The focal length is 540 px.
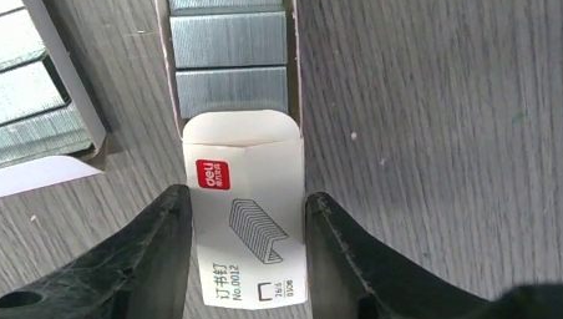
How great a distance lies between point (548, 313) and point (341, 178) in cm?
12.1

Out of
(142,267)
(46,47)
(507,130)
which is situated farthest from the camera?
(507,130)

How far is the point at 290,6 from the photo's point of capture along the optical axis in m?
0.12

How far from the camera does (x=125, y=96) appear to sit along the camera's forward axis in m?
0.14

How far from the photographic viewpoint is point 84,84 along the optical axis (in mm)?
142

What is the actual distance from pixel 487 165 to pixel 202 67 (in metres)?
0.08

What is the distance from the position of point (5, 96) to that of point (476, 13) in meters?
0.12

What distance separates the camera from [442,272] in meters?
0.17

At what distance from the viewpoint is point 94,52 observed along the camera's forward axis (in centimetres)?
13.7

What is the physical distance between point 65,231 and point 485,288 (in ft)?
0.44

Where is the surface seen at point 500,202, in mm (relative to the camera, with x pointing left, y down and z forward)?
(-63, 12, 158)

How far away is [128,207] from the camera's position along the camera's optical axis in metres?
0.16

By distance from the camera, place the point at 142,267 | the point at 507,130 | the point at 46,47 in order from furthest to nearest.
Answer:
the point at 507,130 → the point at 46,47 → the point at 142,267

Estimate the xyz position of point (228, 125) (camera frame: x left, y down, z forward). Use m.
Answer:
(0.013, -0.008, 0.129)

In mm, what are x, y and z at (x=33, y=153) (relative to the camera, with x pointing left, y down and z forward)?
(66, -2, 140)

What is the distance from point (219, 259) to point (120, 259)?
5.9 cm

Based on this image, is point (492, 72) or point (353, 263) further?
point (492, 72)

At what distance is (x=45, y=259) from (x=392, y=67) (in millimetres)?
126

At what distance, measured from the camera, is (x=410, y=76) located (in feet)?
0.46

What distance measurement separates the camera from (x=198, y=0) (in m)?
0.12

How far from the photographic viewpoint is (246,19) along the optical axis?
0.384ft

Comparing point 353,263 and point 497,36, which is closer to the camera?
point 353,263

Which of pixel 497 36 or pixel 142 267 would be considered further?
pixel 497 36
